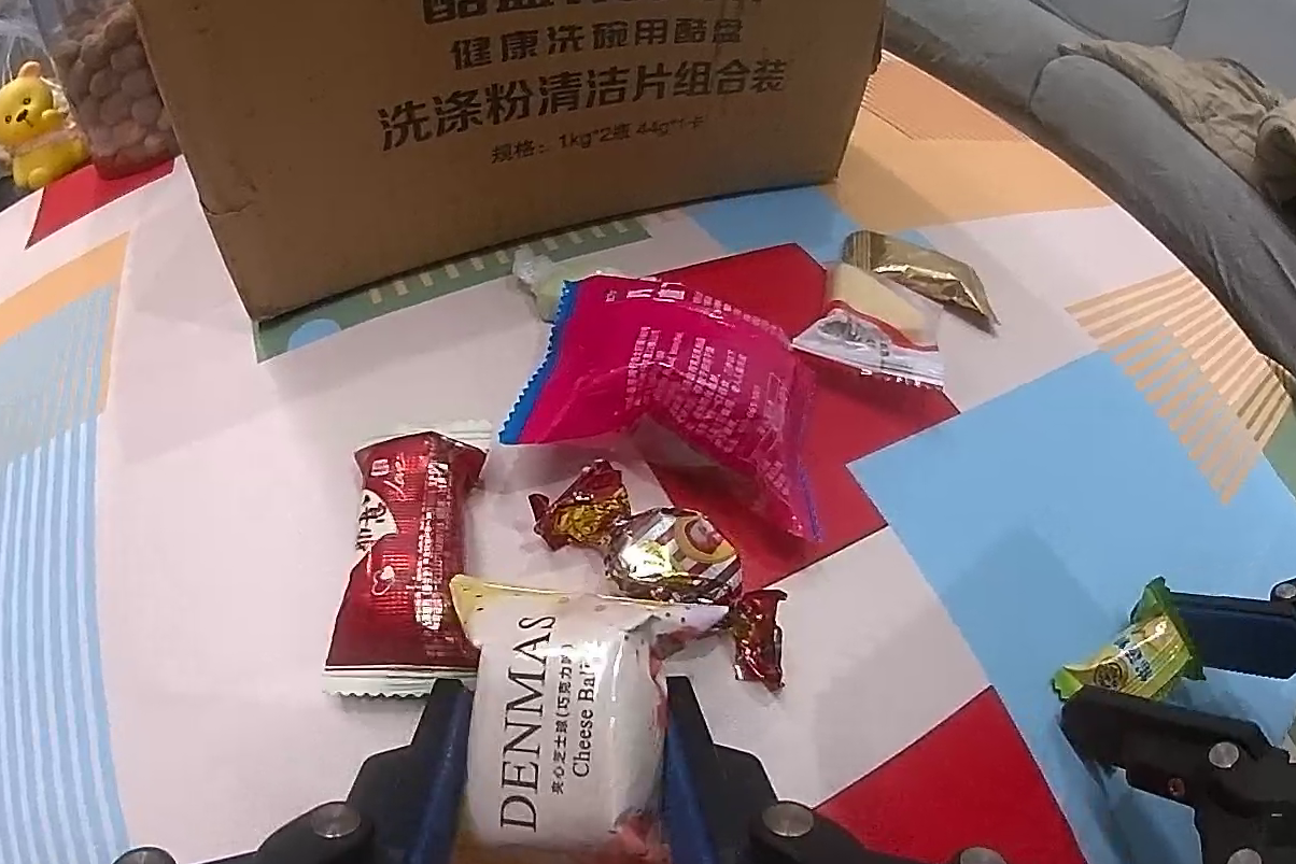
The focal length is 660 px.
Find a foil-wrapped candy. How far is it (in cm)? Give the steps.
Pixel: (671, 557)
Edge pixels: (566, 488), (780, 637)
Apparent size = sqrt((780 - 566)**2 + (637 - 488)**2) = 261 px
True size ~ 5.3 cm
Distance = focal length * true size / apparent size = 660 * 5.3 / 261 = 13.4 cm
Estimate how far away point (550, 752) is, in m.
0.095
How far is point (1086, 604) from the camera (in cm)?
13.5
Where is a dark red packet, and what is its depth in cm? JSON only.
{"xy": [407, 552], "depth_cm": 12.6}
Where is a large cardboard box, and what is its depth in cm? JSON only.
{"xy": [509, 46], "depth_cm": 14.0}
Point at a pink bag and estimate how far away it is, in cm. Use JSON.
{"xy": [676, 385], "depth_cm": 13.1}
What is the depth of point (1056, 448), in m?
0.161
